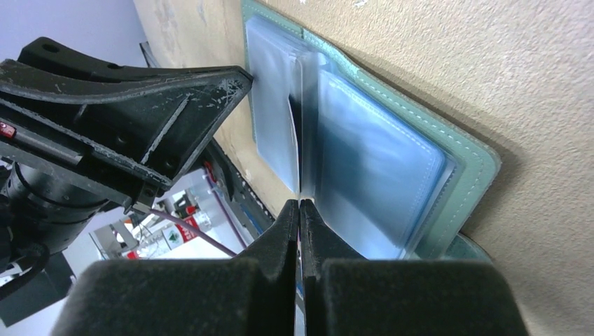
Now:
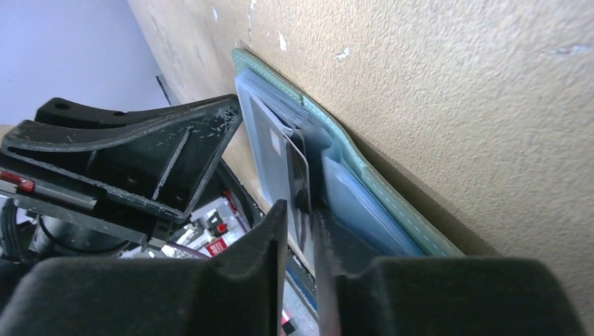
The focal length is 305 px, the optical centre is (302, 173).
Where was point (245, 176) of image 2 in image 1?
[232, 143]
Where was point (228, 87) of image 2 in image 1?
[233, 45]
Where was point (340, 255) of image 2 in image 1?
on the gripper
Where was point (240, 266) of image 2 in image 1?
on the gripper
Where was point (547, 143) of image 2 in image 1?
[519, 62]
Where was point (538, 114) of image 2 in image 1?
[515, 38]
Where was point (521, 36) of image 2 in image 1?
out of view
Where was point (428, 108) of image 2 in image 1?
[431, 44]
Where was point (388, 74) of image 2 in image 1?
[400, 17]
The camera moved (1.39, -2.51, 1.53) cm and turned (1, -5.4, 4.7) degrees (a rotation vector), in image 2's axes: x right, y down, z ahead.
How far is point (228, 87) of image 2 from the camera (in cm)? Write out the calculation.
In image 1: (233, 45)
Lens distortion: small
With the camera's turn undone = (233, 45) rotated by (-1, 5.4, -4.7) degrees = (253, 58)
Parallax in y = 58 - 87 = -29 px
Pixels from centre = 58 - 173 = -115 px
Depth = (focal length * move down - pixels from centre * move ahead) / parallax = (305 * (-2.51) - (-115) * 1.53) / (-29) = (-765.55 - (-175.95)) / (-29) = -589.6 / (-29) = 20.3 cm
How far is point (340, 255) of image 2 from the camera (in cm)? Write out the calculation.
In image 1: it moves with the camera, so can't triangulate
Estimated depth ≈ 8.1 cm
